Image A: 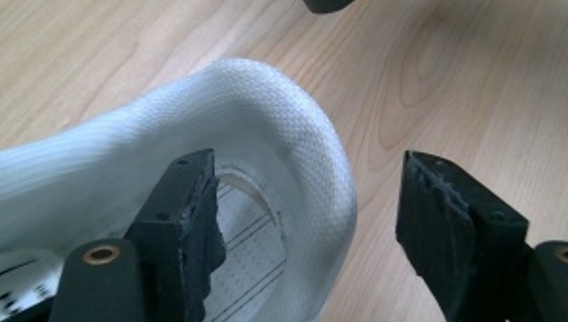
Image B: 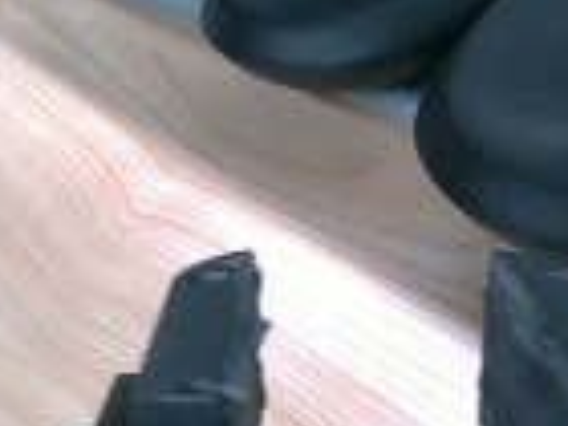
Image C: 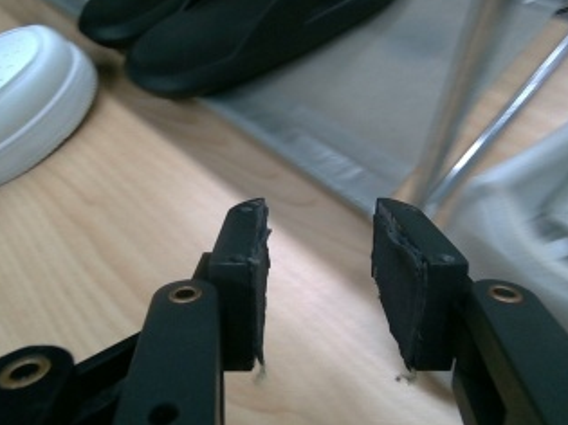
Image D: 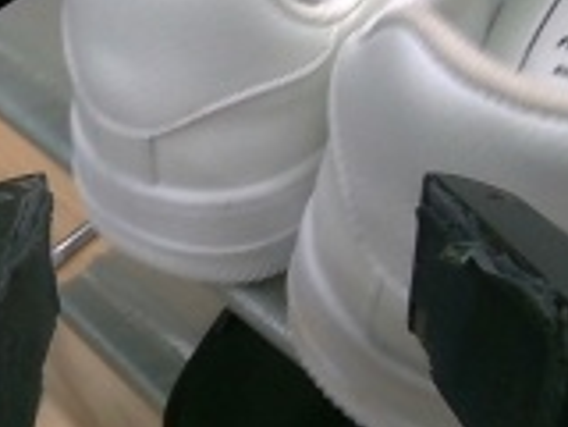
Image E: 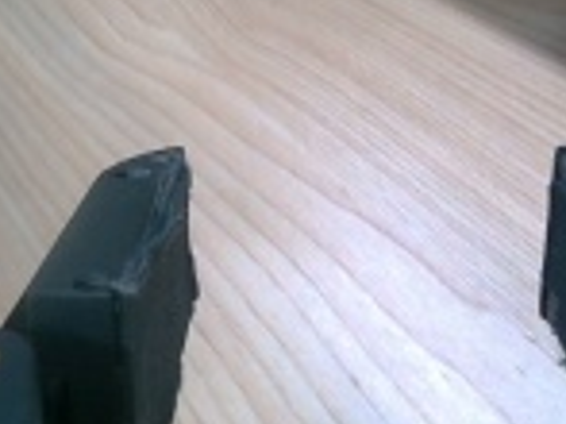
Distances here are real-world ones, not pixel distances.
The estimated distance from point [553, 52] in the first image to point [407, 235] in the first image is 23.4 cm.
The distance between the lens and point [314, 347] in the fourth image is 19.3 cm.
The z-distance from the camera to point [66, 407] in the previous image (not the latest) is 41.2 cm.
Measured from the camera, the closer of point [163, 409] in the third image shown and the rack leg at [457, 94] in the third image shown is point [163, 409] in the third image shown.
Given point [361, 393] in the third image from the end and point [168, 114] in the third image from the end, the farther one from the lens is point [168, 114] in the third image from the end.
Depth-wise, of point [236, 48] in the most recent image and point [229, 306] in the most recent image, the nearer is point [229, 306] in the most recent image.
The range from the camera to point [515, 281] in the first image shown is 7.6 cm.
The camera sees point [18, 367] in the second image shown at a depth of 22.7 cm.
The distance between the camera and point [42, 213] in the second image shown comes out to 26.2 cm.
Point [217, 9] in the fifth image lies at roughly 29.1 cm from the camera.
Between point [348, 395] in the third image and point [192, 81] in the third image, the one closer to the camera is point [348, 395] in the third image.
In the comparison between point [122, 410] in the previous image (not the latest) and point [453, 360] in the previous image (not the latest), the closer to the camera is point [453, 360] in the previous image (not the latest).
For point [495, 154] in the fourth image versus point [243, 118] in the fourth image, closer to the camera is point [495, 154] in the fourth image.
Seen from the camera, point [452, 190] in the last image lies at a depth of 21.8 cm.
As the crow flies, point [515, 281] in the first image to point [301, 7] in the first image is 19.2 cm.
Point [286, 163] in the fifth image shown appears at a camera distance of 24.0 cm.
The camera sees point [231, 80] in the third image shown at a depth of 28.4 cm.
